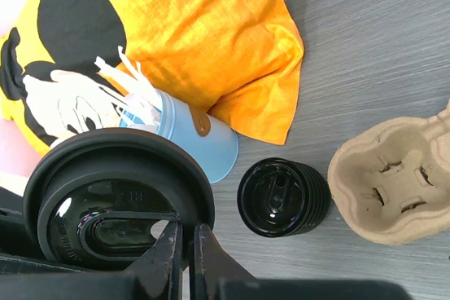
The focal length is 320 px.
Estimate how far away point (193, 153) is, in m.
0.444
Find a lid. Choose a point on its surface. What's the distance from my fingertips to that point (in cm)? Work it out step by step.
Where the fingertips would meet: at (190, 229), depth ≈ 14.9 cm
Lid: at (272, 196), depth ≈ 37.2 cm
Forward = object depth - fingertip depth = 37.2 - 14.9 = 22.3 cm
Right of the fingertips ≈ 9.1 cm
Down from the fingertips ≈ -1.2 cm
Straight-line distance = √(forward² + right² + down²) = √(22.3² + 9.1² + (-1.2)²) = 24.1 cm
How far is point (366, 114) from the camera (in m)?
0.373
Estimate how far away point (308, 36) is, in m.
0.447
